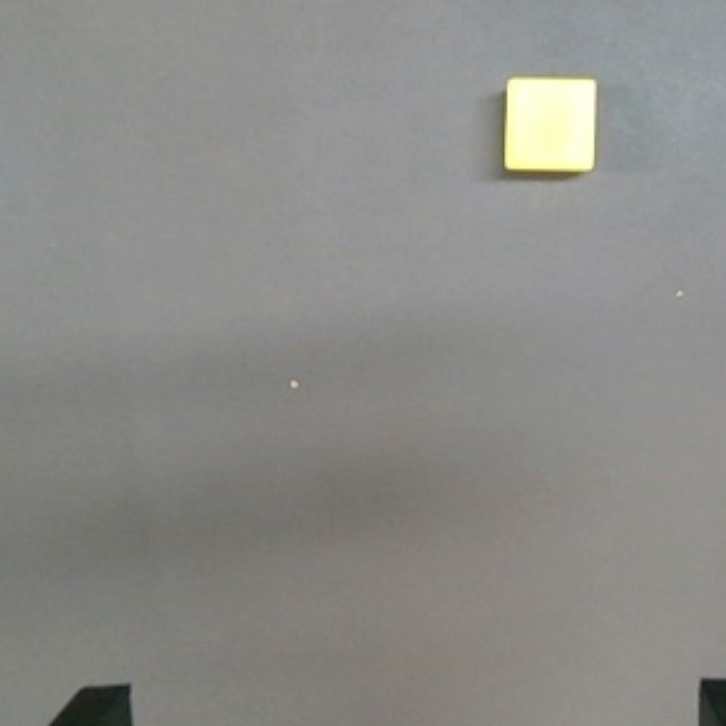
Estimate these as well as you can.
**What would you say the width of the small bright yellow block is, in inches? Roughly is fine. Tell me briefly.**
2 inches

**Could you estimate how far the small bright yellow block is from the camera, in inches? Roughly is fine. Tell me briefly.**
Roughly 21 inches.

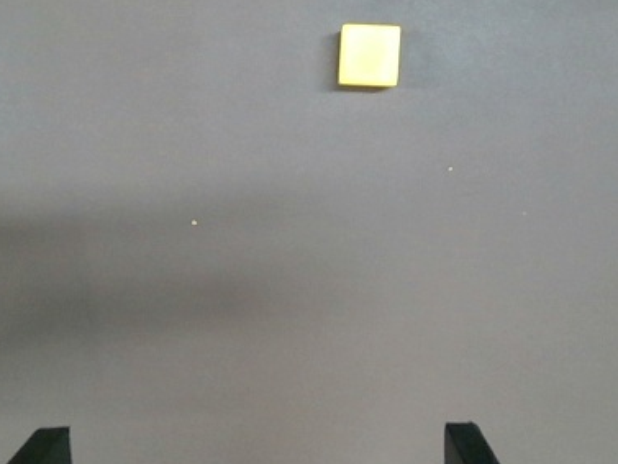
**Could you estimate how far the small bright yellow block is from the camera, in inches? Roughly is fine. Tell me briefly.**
Roughly 21 inches.

